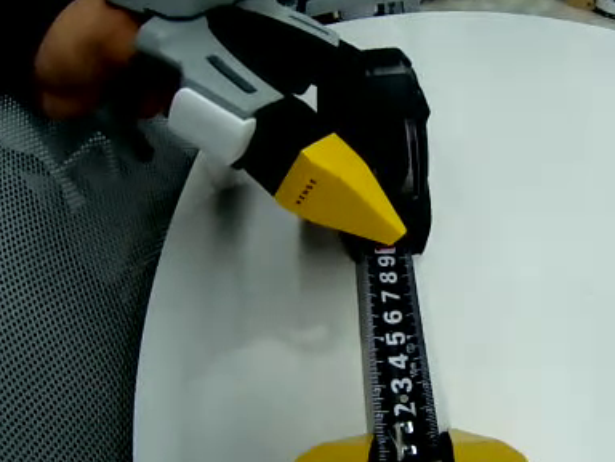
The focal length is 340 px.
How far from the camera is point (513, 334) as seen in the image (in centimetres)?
12.3

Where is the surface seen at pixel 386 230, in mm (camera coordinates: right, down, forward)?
(30, 0, 125)

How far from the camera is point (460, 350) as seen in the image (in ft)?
0.417

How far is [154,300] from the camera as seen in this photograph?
19.7 centimetres

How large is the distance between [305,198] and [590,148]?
0.214 metres

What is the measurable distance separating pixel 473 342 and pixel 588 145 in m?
0.183

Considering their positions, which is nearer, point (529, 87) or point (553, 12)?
point (529, 87)

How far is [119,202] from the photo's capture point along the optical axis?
22.6 centimetres

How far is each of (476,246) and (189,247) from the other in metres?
0.173

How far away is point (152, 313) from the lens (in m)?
0.191

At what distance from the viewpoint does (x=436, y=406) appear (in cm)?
11.6

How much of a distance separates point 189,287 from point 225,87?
12.2 centimetres

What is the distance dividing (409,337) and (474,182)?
11.0 centimetres

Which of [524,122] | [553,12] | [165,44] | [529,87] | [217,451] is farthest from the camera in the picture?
[553,12]

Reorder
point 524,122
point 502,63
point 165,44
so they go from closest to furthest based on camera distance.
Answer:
point 165,44 → point 524,122 → point 502,63

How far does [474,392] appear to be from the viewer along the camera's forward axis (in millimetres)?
114

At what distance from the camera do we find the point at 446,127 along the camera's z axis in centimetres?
22.3

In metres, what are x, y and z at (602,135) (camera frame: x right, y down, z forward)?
(0.221, -0.087, 0.184)

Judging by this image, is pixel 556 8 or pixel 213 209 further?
pixel 556 8

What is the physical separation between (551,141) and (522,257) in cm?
11.2

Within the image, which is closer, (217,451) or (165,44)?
(165,44)

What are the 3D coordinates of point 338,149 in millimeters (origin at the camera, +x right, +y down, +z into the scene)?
(10, -29, 121)

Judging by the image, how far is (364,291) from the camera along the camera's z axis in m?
0.147
